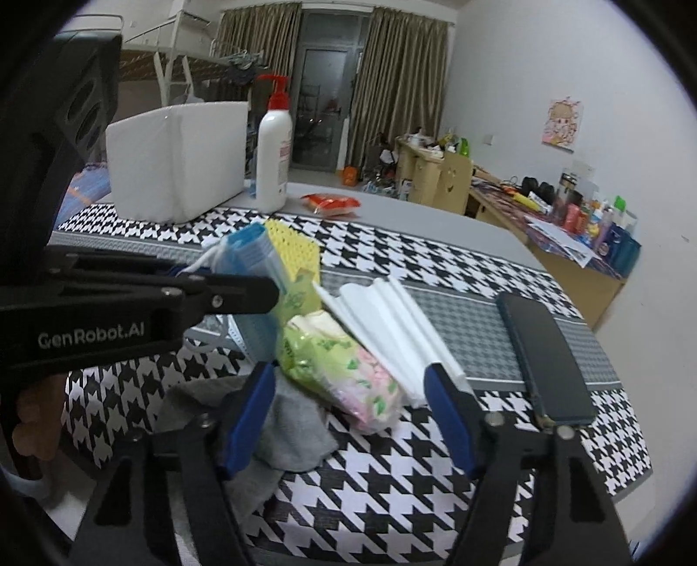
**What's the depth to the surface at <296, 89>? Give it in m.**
2.879 m

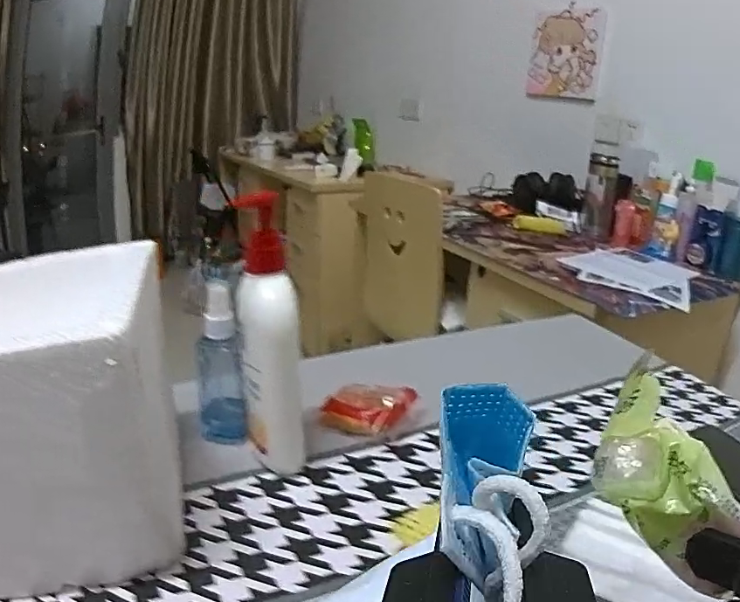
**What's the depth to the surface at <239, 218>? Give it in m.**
2.990 m

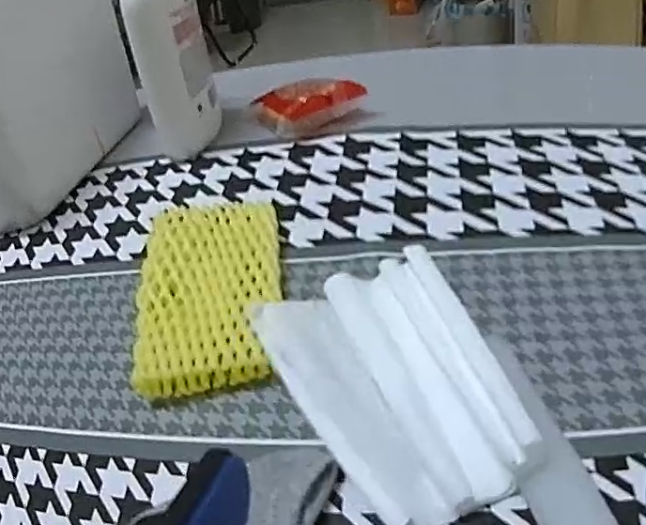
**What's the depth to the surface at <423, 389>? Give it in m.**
0.198 m

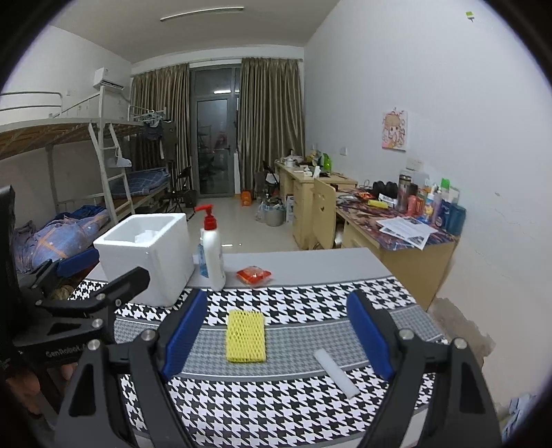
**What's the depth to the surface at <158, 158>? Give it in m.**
3.314 m

